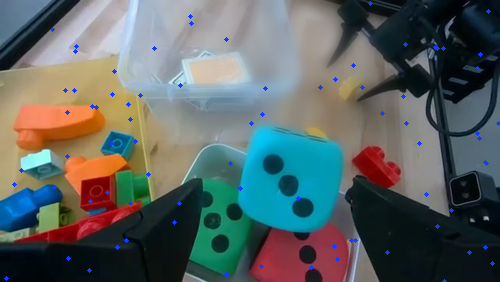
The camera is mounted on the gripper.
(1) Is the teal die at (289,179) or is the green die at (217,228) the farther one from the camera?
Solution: The green die
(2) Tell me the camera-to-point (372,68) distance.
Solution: Roughly 51.0 centimeters
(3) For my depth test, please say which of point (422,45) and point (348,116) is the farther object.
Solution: Point (348,116)
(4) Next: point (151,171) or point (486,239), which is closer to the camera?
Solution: Point (486,239)
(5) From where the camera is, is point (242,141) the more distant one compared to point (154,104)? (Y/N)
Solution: Y
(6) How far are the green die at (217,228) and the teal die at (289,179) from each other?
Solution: Roughly 9.4 centimeters
